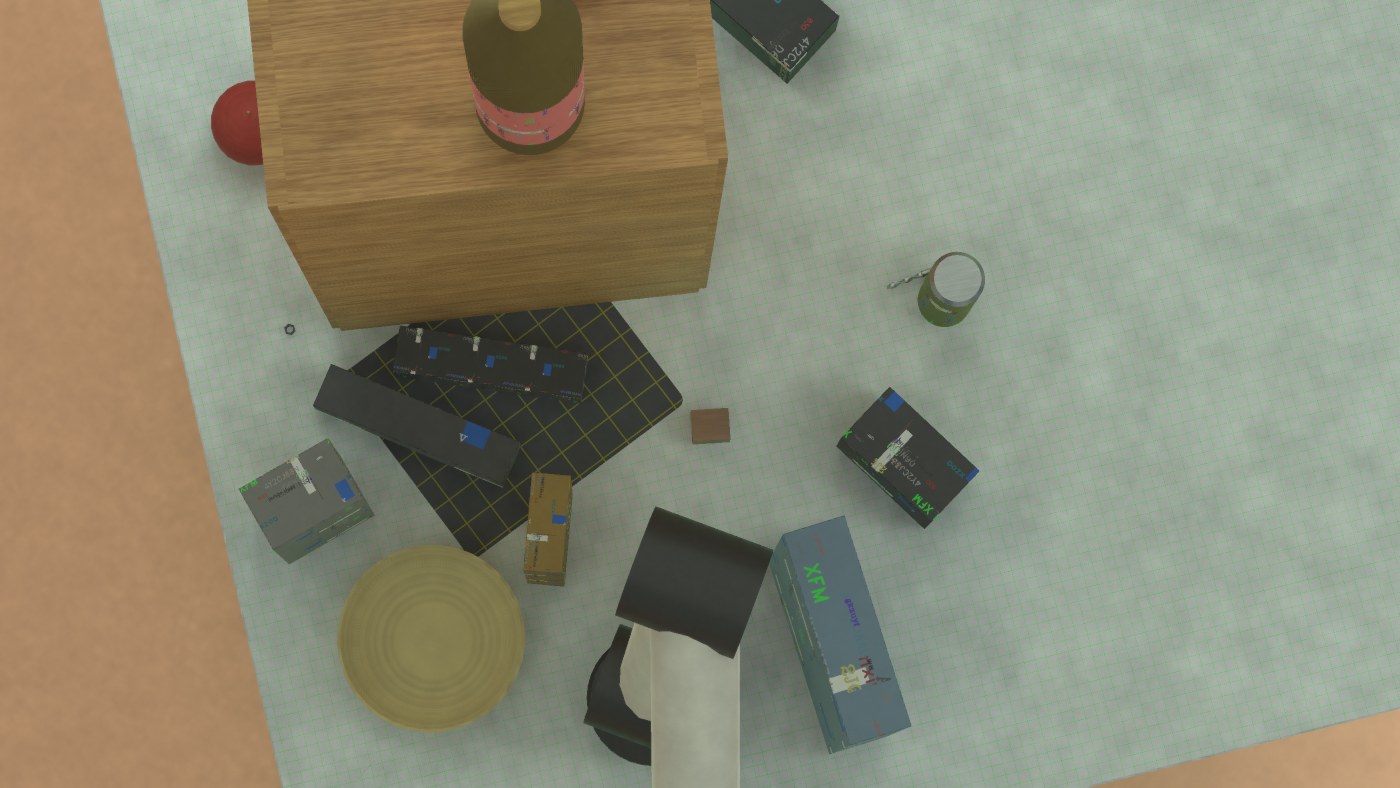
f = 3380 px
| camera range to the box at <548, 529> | 3.1 metres |
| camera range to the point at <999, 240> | 3.3 metres |
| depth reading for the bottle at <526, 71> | 2.5 metres |
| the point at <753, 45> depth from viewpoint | 3.3 metres |
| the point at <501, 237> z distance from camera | 2.9 metres |
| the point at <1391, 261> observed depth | 3.4 metres |
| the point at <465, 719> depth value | 3.2 metres |
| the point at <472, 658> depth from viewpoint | 3.3 metres |
